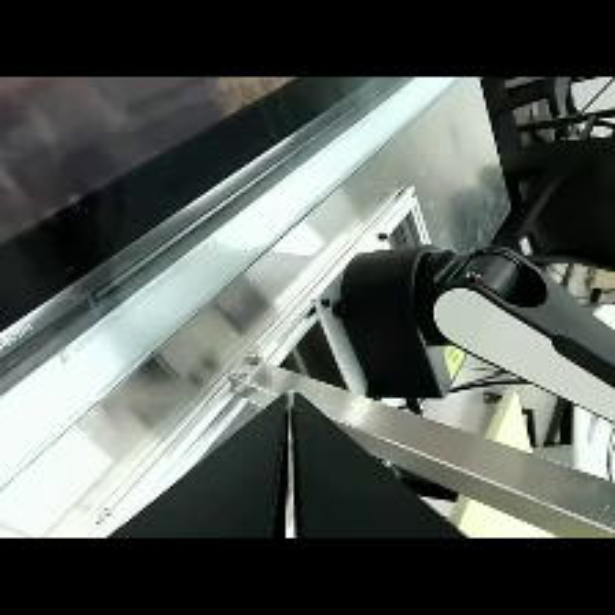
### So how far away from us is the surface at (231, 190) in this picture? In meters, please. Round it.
roughly 0.54 meters

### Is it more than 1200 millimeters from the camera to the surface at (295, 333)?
no

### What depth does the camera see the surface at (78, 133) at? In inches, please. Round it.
roughly 17 inches

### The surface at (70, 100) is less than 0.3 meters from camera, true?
no

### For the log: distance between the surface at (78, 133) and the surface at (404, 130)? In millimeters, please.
roughly 449 millimeters

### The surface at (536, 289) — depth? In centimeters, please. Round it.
roughly 51 centimeters

